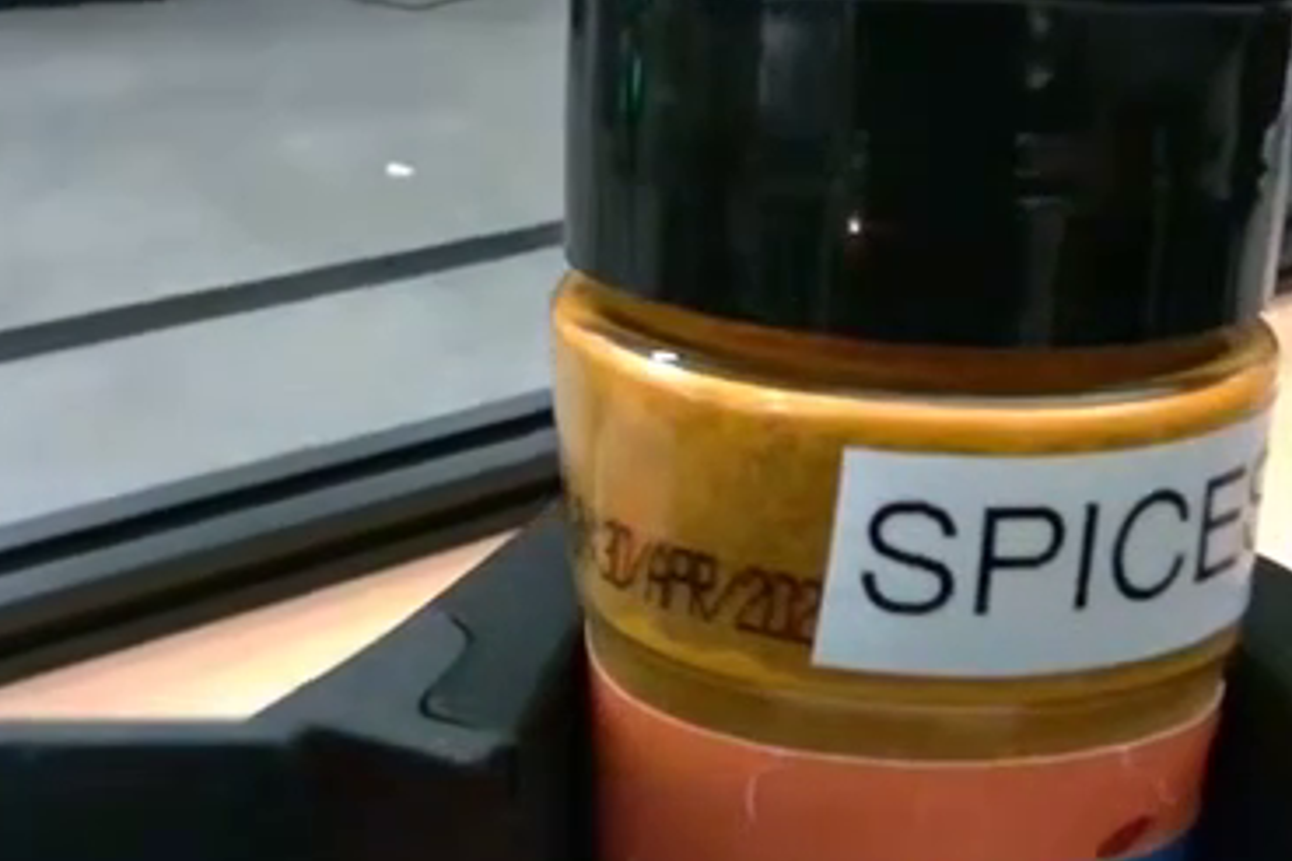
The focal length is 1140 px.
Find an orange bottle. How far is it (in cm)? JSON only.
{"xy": [933, 439], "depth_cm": 6.0}
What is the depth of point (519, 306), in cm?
188.6
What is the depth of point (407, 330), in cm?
180.3
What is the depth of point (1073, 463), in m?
0.061
